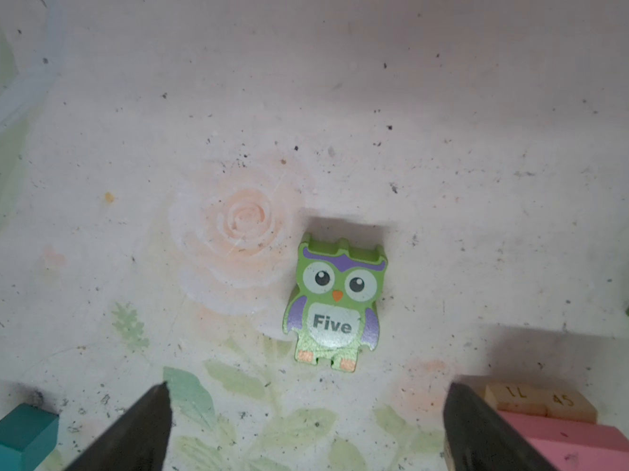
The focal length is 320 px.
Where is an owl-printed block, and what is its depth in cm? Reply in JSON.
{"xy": [331, 311], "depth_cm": 17.8}
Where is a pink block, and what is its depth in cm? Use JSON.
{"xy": [590, 451], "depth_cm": 15.1}
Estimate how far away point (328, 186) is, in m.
0.18
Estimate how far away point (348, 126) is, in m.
0.17
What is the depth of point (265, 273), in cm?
19.7
